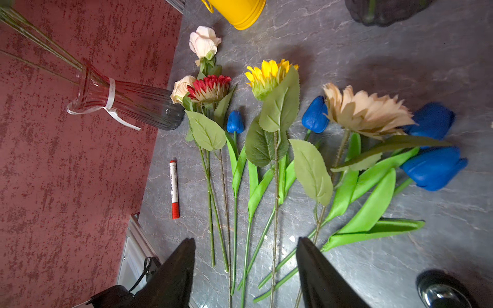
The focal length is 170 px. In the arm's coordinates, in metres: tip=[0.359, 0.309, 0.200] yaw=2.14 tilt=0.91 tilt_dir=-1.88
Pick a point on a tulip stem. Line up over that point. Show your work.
Tulip stem: pixel (408, 182)
Spot straight below the gripper: (328, 213)
Error right in the image ≈ 0.081 m
Error up in the image ≈ 0.036 m
Image right, in the arm's axes = (cos(yaw), sin(yaw)) = (cos(2.14), sin(2.14)) = (-0.539, 0.842)
Image up, in the arm's axes = (-sin(yaw), cos(yaw)) = (-0.842, -0.539)
Move = error right × image right + error up × image up = 0.081 × (-0.539, 0.842) + 0.036 × (-0.842, -0.539) = (-0.074, 0.049) m
Target = tip + move = (0.359, 0.309) + (-0.074, 0.049) = (0.285, 0.358) m
Distance to move = √((-0.074)² + 0.049²) = 0.089 m
Lined up before moving (within 0.02 m)? 0.089 ≥ 0.02, so no
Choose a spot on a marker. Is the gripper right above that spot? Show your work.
Marker: pixel (175, 208)
Spot straight below the gripper: (328, 213)
Error right in the image ≈ -0.363 m
Error up in the image ≈ -0.022 m (measured parallel to the ground, though from here the point appears above the landing spot)
Image right, in the arm's axes = (cos(yaw), sin(yaw)) = (cos(2.14), sin(2.14)) = (-0.539, 0.842)
Image up, in the arm's axes = (-sin(yaw), cos(yaw)) = (-0.842, -0.539)
Move = error right × image right + error up × image up = -0.363 × (-0.539, 0.842) + (-0.022) × (-0.842, -0.539) = (0.214, -0.294) m
Target = tip + move = (0.359, 0.309) + (0.214, -0.294) = (0.573, 0.015) m
Distance to move = √(0.214² + (-0.294)²) = 0.364 m
Lined up (within 0.02 m)? 0.364 ≥ 0.02, so no
